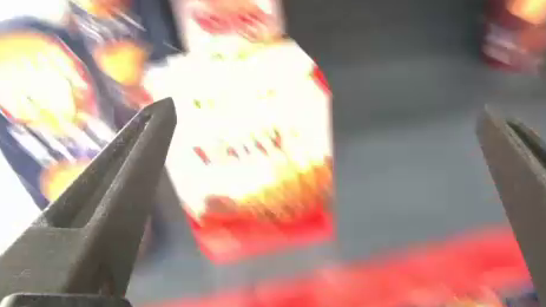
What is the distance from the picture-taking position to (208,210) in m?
0.27

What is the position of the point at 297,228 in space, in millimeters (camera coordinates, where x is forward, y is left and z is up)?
(295, -19, -56)

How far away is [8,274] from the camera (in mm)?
69

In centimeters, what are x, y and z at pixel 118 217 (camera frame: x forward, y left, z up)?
(8.7, 3.4, -1.4)

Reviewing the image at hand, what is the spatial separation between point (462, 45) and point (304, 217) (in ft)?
1.27

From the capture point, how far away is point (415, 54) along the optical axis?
507 mm

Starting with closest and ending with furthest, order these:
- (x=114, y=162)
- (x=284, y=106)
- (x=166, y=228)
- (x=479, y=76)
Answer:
(x=114, y=162) < (x=284, y=106) < (x=166, y=228) < (x=479, y=76)

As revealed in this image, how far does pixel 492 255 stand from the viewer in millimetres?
285

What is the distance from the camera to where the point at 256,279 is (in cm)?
27.5

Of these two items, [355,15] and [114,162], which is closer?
[114,162]

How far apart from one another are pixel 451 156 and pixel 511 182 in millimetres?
269

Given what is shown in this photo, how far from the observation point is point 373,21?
0.48 metres

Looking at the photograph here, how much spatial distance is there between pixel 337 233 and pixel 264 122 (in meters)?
0.11

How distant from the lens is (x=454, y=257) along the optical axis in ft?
0.92

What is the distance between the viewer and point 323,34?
1.577 feet

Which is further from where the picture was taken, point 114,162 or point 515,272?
point 515,272

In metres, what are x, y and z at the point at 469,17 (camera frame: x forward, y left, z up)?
(0.504, -0.268, 0.185)

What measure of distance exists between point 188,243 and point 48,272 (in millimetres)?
243

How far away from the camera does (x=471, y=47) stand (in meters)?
0.51

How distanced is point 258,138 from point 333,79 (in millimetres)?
254

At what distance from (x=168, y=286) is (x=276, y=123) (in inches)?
5.49

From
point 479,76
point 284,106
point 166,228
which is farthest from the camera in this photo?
point 479,76

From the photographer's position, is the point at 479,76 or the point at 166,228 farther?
the point at 479,76
